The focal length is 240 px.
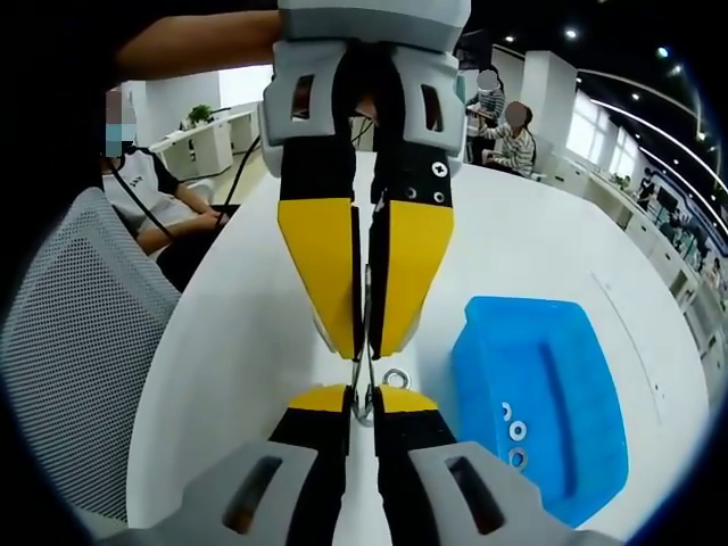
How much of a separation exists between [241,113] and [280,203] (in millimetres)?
4280

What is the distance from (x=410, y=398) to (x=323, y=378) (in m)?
0.084

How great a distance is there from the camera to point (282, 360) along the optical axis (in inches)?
6.46

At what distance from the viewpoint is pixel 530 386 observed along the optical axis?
14.8 cm

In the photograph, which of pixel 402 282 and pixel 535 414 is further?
pixel 535 414

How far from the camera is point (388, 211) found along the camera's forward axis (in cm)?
6.8

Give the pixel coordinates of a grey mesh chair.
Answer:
(80, 342)

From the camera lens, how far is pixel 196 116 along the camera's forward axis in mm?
2203

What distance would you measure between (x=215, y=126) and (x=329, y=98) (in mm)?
3427

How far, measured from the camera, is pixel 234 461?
1.71 inches

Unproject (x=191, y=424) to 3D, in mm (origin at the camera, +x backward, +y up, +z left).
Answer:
(-113, -105, 124)

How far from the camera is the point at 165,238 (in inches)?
20.16

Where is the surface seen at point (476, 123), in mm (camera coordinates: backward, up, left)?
(-1595, 1327, -945)

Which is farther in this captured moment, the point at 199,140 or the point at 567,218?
the point at 199,140

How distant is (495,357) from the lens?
168 mm

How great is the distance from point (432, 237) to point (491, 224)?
1.084ft

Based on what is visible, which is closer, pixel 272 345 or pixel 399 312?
pixel 399 312

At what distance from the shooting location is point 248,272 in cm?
22.9
